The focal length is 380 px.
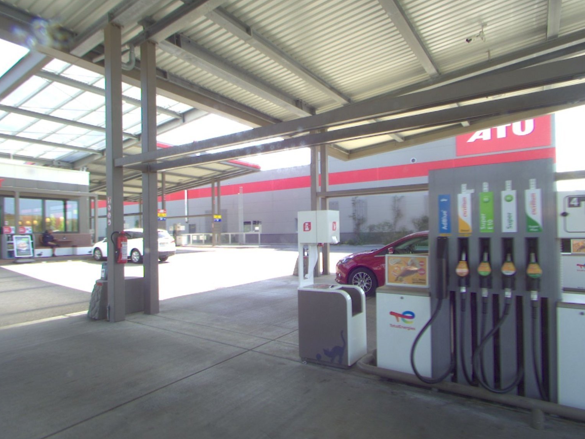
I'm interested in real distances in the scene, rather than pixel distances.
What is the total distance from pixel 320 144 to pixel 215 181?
29.5 metres

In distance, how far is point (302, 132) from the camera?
13.9 ft

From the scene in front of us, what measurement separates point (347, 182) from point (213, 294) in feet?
83.9

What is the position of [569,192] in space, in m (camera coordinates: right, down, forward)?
(2.13, -0.20, 3.10)

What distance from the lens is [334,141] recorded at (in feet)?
15.3

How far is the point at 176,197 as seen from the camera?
44.1 meters

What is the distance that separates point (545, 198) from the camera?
10.5ft

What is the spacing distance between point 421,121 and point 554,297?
6.67ft

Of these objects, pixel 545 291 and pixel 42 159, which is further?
pixel 42 159

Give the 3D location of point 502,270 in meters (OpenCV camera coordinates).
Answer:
(1.76, 0.42, 3.32)

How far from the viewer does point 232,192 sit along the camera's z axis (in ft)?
130

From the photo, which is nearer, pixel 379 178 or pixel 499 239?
pixel 499 239

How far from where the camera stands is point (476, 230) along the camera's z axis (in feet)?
11.3

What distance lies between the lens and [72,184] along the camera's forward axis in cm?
1936

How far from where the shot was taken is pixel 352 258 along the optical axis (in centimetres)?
889

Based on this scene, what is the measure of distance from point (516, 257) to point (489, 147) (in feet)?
90.0

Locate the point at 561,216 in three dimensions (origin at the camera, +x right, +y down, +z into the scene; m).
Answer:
(2.10, -0.02, 3.14)

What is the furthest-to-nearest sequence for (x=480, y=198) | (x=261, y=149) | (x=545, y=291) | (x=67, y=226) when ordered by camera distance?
(x=67, y=226) > (x=261, y=149) > (x=480, y=198) > (x=545, y=291)

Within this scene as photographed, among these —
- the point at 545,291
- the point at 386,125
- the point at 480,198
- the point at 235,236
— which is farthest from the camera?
the point at 235,236

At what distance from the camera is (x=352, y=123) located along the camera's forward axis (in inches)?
156

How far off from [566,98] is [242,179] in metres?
36.4

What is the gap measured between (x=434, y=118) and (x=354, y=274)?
5049 millimetres

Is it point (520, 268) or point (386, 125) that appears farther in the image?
point (386, 125)
